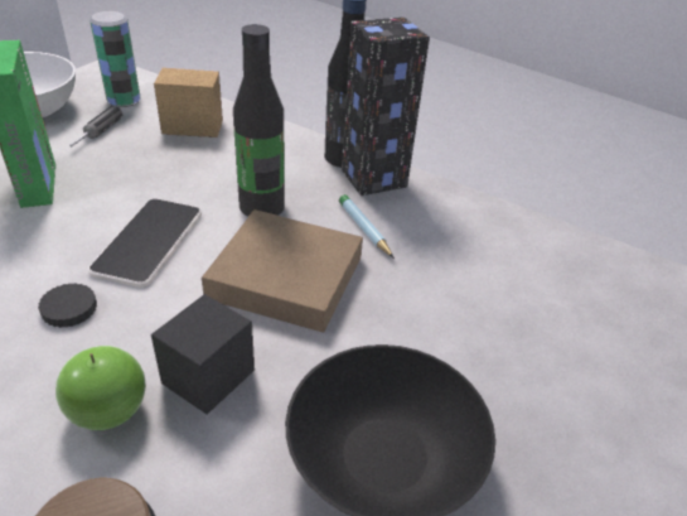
How far does the camera sit from the can at pixel 115,58?
A. 65 cm
B. 95 cm
B
From the camera's point of view, is pixel 109,67 or pixel 483,442 farther away?
A. pixel 483,442
B. pixel 109,67
B
How far is it from the can at pixel 115,58 over to the box at pixel 189,102?
A. 15 cm
B. 9 cm
A
What's the range from the camera to the box at pixel 189,102?
A. 91 cm
B. 34 cm
C. 56 cm
A
Is pixel 561,194 nearer the camera than pixel 170,223 is?
A. No
B. Yes
A
Compare the depth of pixel 508,406 and pixel 130,495. Which is farther?
A. pixel 130,495
B. pixel 508,406
B
How much distance separates the camera from pixel 647,375?
A. 63 cm
B. 195 cm
C. 111 cm
D. 36 cm
A
